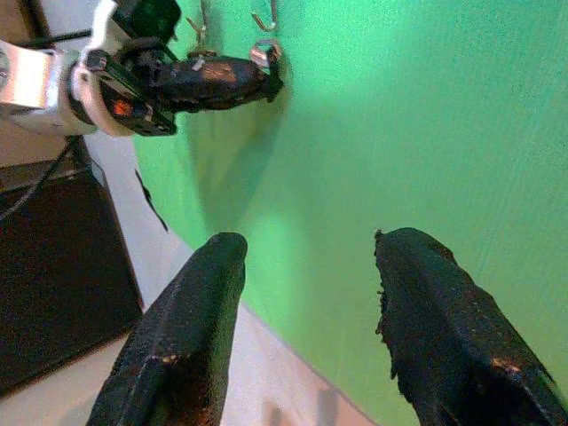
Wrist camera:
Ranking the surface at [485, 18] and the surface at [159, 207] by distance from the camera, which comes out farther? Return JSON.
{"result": "surface at [159, 207]"}
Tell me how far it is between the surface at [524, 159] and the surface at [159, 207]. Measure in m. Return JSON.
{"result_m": 0.511}
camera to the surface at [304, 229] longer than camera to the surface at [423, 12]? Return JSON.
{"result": true}
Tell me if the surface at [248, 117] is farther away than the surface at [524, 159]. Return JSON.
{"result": true}
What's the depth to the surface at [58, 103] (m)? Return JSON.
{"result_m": 0.247}
